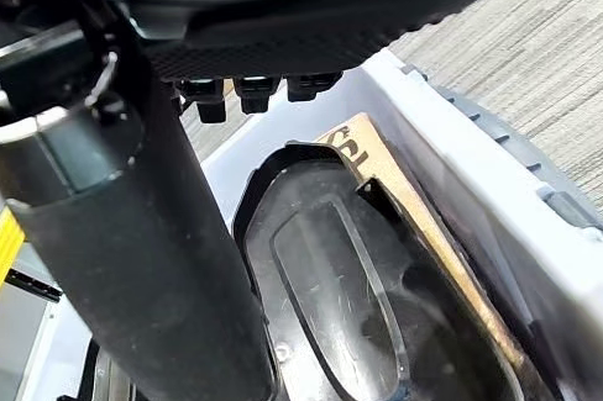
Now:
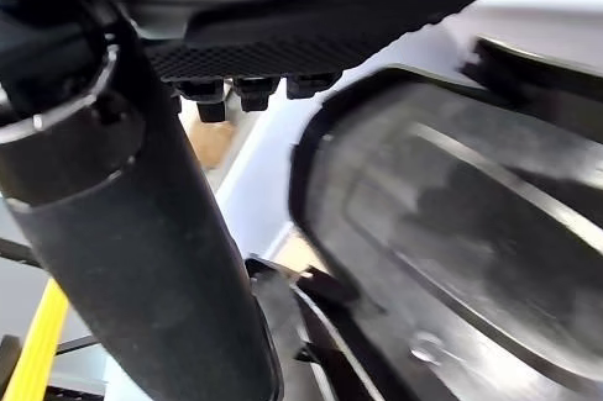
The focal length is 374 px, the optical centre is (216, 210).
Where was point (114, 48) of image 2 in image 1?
on the gripper
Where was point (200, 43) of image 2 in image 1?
on the gripper
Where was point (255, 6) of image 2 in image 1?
on the gripper
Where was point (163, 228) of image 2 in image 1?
on the gripper
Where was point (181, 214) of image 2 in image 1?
on the gripper
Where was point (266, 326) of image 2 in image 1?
on the gripper
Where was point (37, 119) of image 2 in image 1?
on the gripper
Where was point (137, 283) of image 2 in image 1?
on the gripper
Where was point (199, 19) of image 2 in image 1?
on the gripper
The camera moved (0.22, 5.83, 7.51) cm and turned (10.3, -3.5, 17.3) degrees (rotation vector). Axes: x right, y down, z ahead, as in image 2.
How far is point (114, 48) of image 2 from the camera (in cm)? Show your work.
Same point in image 1: it moves with the camera, so can't triangulate
Estimated depth: about 5.4 cm
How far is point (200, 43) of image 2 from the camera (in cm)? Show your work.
Same point in image 1: it moves with the camera, so can't triangulate
Estimated depth: about 6.1 cm
